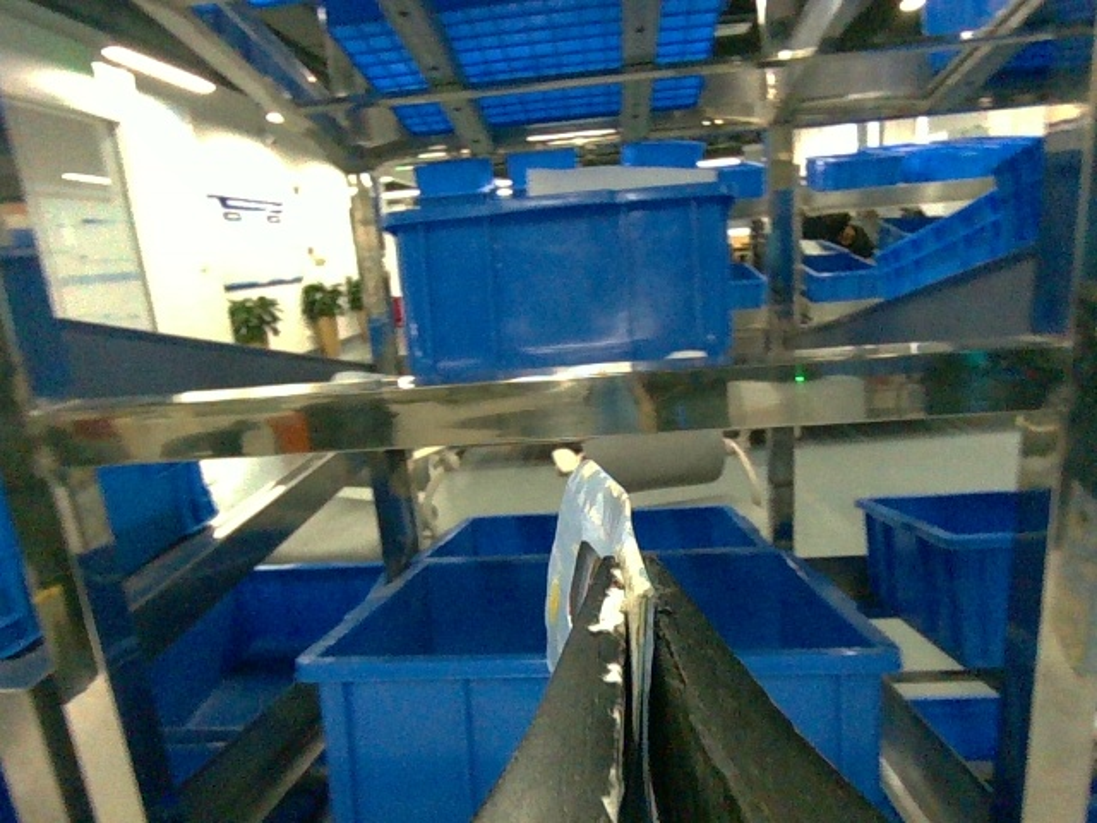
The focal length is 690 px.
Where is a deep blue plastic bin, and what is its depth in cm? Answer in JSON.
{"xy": [520, 283], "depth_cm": 70.1}
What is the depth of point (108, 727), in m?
0.495
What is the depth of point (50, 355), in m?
0.453
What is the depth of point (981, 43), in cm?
79.5
